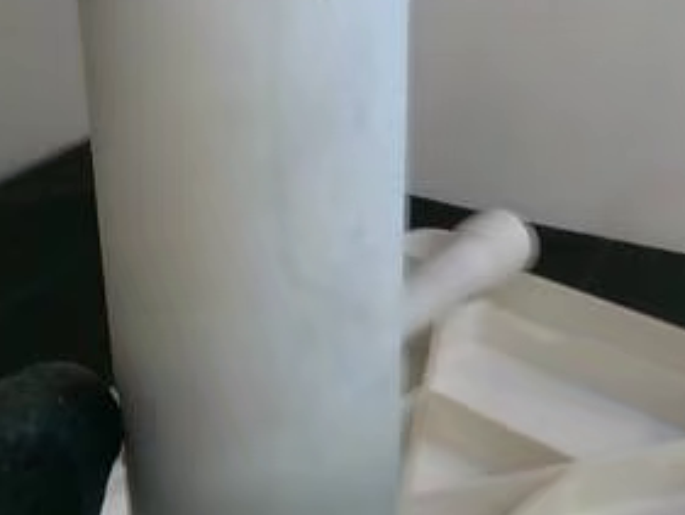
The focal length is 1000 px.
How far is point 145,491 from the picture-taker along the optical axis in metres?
0.097

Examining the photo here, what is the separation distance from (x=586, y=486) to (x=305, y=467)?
0.422 meters

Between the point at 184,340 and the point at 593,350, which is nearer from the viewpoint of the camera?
the point at 184,340

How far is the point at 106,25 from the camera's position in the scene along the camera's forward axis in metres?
0.084

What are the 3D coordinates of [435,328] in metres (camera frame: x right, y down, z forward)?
(0.053, 0.040, 0.557)

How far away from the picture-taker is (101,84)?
0.286ft

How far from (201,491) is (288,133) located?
0.116 ft

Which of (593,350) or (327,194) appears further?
(593,350)

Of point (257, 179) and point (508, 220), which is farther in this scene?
point (508, 220)

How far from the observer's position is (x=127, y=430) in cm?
9.7

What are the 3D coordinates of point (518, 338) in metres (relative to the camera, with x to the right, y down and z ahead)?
(0.105, 0.048, 0.587)

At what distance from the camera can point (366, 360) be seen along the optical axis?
9.3 cm

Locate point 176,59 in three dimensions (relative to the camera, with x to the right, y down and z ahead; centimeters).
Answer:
(-1.3, -1.6, 8.1)

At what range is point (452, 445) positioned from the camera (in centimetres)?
51.1

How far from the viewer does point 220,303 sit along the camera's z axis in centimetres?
8.7

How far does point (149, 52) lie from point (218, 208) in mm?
14

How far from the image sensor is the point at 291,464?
0.092 metres

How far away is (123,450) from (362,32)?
0.155 ft

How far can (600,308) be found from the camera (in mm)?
593
